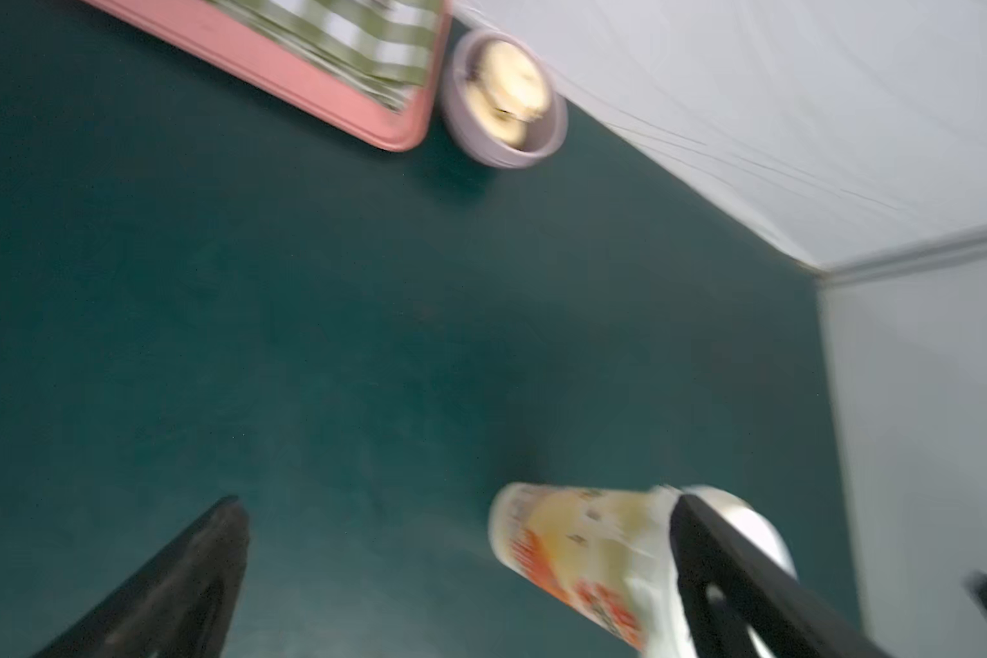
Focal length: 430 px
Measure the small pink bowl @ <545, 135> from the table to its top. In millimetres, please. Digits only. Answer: 69
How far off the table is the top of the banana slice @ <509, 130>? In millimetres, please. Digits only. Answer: 61
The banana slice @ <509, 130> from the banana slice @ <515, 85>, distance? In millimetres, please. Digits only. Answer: 35
